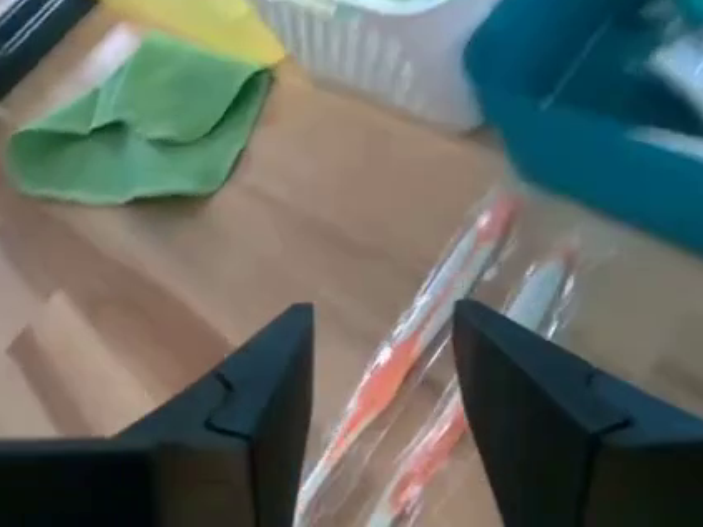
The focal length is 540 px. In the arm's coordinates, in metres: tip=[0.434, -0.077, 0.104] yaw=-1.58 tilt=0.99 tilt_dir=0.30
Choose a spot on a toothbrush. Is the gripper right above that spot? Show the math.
Toothbrush: at (417, 333)
Where the gripper would land: (499, 426)
Gap right in the image ≈ -0.026 m
Gap up in the image ≈ 0.038 m
Image right, in the arm's axes = (cos(yaw), sin(yaw)) = (cos(-1.58), sin(-1.58)) = (-0.009, -1.000)
Image up, in the arm's axes = (-sin(yaw), cos(yaw)) = (1.000, -0.009)
Move = gap right × image right + gap up × image up = -0.026 × (-0.009, -1.000) + 0.038 × (1.000, -0.009) = (0.038, 0.026) m
Target = tip + move = (0.434, -0.077) + (0.038, 0.026) = (0.472, -0.051) m
Distance to move = √(0.038² + 0.026²) = 0.046 m
Lined up (within 0.02 m)? 0.046 ≥ 0.02, so no
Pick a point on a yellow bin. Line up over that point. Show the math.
Yellow bin: at (203, 12)
Where the gripper would land: (499, 426)
Gap right in the image ≈ -0.124 m
Gap up in the image ≈ 0.228 m
Image right, in the arm's axes = (cos(yaw), sin(yaw)) = (cos(-1.58), sin(-1.58)) = (-0.009, -1.000)
Image up, in the arm's axes = (-sin(yaw), cos(yaw)) = (1.000, -0.009)
Move = gap right × image right + gap up × image up = -0.124 × (-0.009, -1.000) + 0.228 × (1.000, -0.009) = (0.229, 0.122) m
Target = tip + move = (0.434, -0.077) + (0.229, 0.122) = (0.663, 0.045) m
Distance to move = √(0.229² + 0.122²) = 0.259 m
Lined up before the move (within 0.02 m)? 0.259 ≥ 0.02, so no
